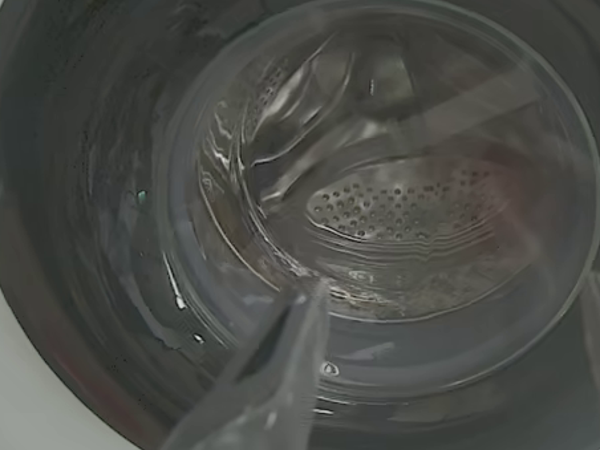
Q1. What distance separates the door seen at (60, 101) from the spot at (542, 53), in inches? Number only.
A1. 11.3

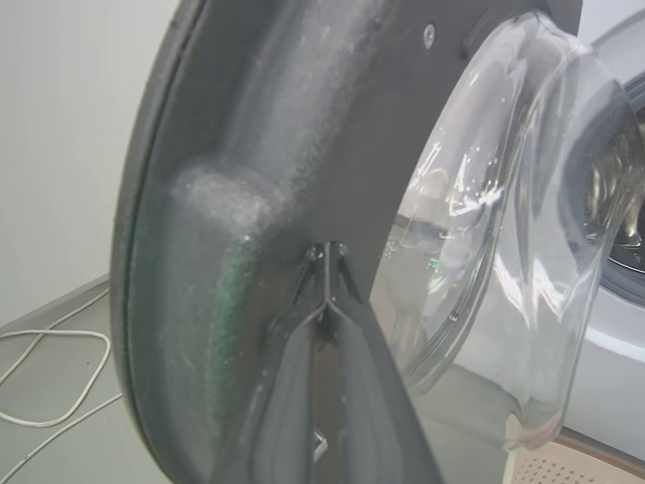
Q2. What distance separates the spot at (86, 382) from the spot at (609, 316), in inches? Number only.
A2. 37.7

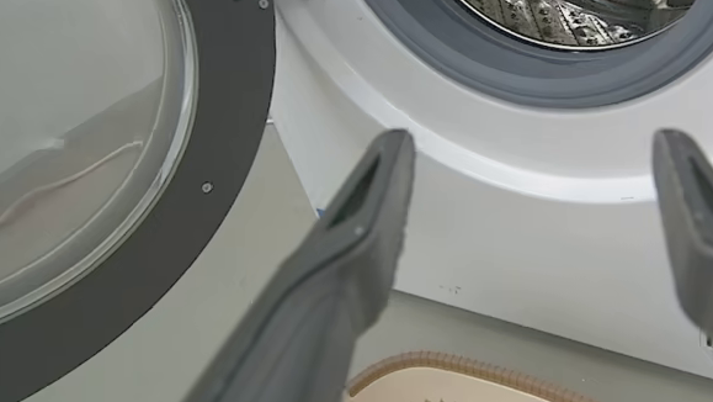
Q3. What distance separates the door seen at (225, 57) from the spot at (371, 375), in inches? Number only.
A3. 11.0

